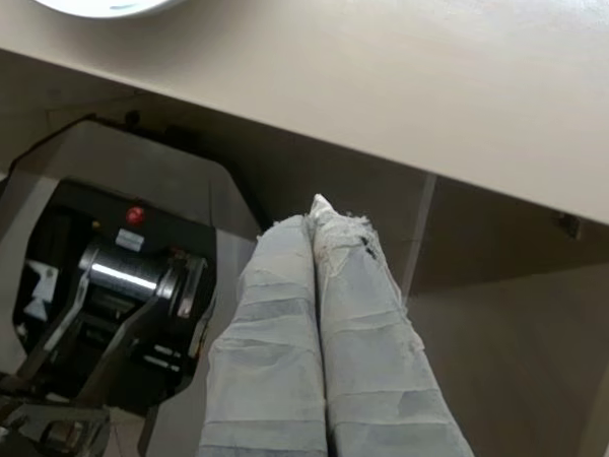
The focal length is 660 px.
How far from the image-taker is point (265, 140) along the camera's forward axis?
120.7 centimetres

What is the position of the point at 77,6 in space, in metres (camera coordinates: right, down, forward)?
(-0.092, -0.089, 0.263)

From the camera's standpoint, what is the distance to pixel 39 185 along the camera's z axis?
1105 mm

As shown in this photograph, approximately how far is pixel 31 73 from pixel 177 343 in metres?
0.583

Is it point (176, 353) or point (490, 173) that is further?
point (176, 353)

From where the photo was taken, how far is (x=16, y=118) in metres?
1.252

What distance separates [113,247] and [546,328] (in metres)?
0.780

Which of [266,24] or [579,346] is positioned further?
[579,346]

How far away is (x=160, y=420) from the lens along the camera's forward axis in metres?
1.087

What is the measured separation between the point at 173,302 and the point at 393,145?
849 mm

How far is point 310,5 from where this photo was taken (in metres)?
0.297

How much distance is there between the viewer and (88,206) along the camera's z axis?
109.1 cm

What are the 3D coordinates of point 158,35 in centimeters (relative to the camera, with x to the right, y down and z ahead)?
(-6.7, -8.9, 30.2)

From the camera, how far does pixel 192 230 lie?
109.6 centimetres

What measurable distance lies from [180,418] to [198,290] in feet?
0.719

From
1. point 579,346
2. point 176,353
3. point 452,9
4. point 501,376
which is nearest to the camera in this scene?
point 452,9

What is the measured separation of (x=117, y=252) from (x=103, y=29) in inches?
31.83

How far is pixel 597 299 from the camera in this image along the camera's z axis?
40.7 cm

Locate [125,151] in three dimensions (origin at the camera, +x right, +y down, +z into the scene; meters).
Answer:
(-0.315, -0.134, 1.139)

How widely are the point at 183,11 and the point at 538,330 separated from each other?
333 millimetres

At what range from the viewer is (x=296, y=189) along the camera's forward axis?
48.24 inches

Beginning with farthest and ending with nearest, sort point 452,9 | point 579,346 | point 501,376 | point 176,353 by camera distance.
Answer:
point 176,353 > point 501,376 > point 579,346 > point 452,9

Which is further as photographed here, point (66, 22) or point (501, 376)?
point (501, 376)
